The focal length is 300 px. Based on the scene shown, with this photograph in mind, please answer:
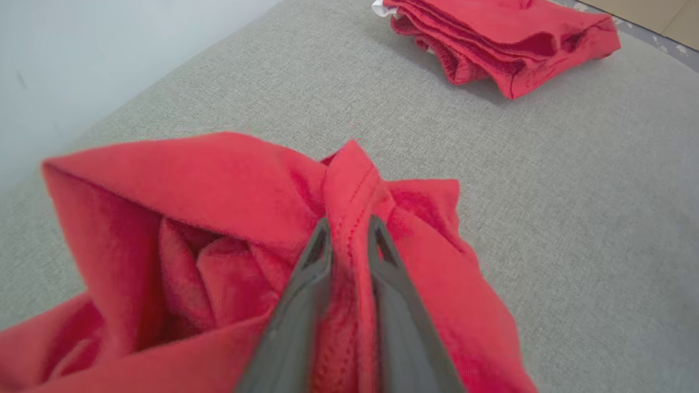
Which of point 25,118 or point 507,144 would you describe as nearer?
point 507,144

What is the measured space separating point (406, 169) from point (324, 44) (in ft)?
0.519

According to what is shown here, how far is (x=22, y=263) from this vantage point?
0.565ft

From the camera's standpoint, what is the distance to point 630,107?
0.262 metres

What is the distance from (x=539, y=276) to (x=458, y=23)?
0.632ft

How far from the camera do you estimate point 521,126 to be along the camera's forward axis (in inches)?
9.31

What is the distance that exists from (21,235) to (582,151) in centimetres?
41.2

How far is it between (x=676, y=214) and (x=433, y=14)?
0.778 ft

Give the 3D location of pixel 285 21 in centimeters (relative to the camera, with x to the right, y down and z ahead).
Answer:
(-6.6, -18.3, 31.6)

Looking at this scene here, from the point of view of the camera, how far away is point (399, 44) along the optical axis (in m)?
0.283

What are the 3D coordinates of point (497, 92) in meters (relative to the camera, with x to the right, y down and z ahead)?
(0.125, -0.088, 0.254)

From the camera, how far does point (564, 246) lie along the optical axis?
18.9cm

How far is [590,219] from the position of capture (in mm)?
200

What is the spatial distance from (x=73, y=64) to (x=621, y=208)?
1.782 ft

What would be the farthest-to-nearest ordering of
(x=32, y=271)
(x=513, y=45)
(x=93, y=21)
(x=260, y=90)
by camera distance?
(x=93, y=21) → (x=260, y=90) → (x=513, y=45) → (x=32, y=271)

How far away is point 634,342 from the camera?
162mm

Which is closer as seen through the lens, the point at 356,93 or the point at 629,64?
the point at 356,93

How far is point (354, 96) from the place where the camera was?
24.6cm

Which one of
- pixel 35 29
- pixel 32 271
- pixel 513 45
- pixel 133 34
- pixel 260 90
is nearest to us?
pixel 32 271

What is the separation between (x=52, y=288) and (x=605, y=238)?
0.352 meters

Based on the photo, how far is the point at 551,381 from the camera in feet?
0.493

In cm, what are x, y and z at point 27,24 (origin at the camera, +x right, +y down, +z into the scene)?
(-31.8, -17.2, 27.6)

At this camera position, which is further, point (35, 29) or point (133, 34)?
point (133, 34)
